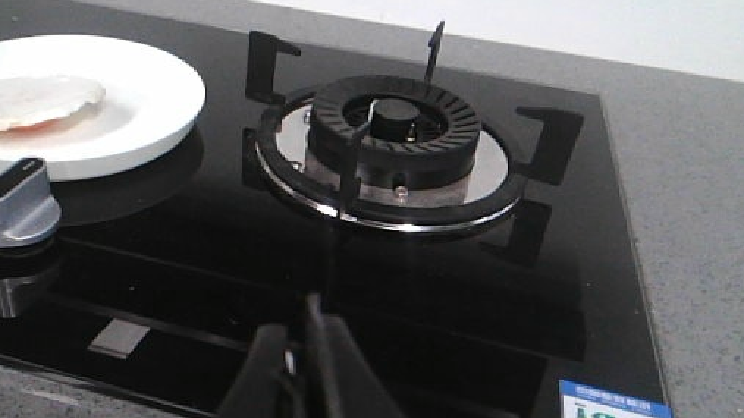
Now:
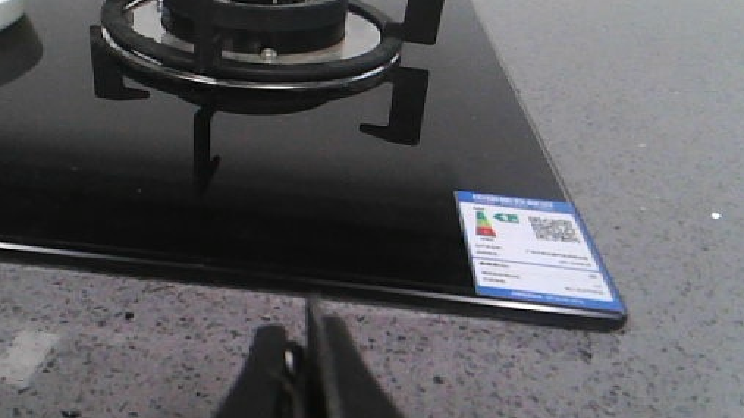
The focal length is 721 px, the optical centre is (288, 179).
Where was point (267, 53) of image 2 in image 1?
[400, 191]
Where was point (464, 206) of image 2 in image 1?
[567, 400]
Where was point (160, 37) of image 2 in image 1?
[305, 159]
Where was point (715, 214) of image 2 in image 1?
out of view
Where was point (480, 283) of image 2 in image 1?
out of view
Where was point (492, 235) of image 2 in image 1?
out of view
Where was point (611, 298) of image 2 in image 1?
out of view
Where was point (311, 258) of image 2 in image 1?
out of view
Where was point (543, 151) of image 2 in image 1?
[651, 334]
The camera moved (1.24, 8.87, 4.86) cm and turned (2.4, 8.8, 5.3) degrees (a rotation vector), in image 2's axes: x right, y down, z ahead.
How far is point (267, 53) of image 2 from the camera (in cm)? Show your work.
Match in image 1: (400, 191)
Lens distortion: small
Corrected for the turn = (400, 191) rotated by (-2.4, -8.8, -5.3) degrees = (291, 216)
Shift in y = 216 - 53 = 163 px
Pixels from centre = 216 - 179 = 37 px
Depth = (focal length * move down - pixels from centre * move ahead) / shift = (721 * 8.87 - 37 * 4.86) / 163 = (6395.27 - 179.82) / 163 = 6215.45 / 163 = 38.1 cm
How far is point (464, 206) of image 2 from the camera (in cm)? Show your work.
Match in image 1: (567, 400)
Lens distortion: small
Corrected for the turn = (567, 400) rotated by (-2.4, -8.8, -5.3) degrees = (468, 401)
Shift in y = 401 - 206 = 195 px
Pixels from centre = 401 - 179 = 222 px
Depth = (focal length * move down - pixels from centre * move ahead) / shift = (721 * 8.87 - 222 * 4.86) / 195 = (6395.27 - 1078.92) / 195 = 5316.35 / 195 = 27.3 cm
